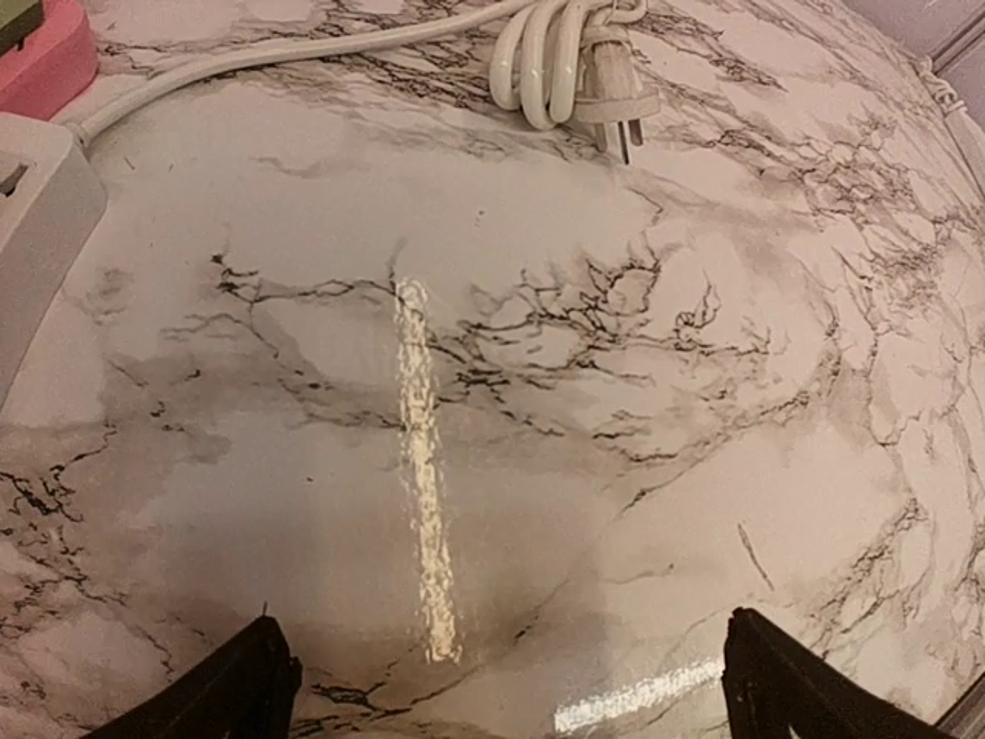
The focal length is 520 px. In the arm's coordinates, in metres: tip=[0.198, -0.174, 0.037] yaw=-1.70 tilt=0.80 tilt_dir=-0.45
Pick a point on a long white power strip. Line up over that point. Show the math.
Long white power strip: at (66, 216)
Spot straight below the gripper: (467, 627)
Error right in the picture ≈ -0.124 m
Error up in the picture ≈ 0.101 m
Picture right, in the arm's axes = (cos(yaw), sin(yaw)) = (cos(-1.70), sin(-1.70)) = (-0.129, -0.992)
Picture up, in the arm's axes = (-sin(yaw), cos(yaw)) = (0.992, -0.129)
Move = error right × picture right + error up × picture up = -0.124 × (-0.129, -0.992) + 0.101 × (0.992, -0.129) = (0.116, 0.110) m
Target = tip + move = (0.198, -0.174) + (0.116, 0.110) = (0.314, -0.064) m
Distance to move = √(0.116² + 0.110²) = 0.160 m
Lined up before the move (within 0.02 m)? 0.160 ≥ 0.02, so no
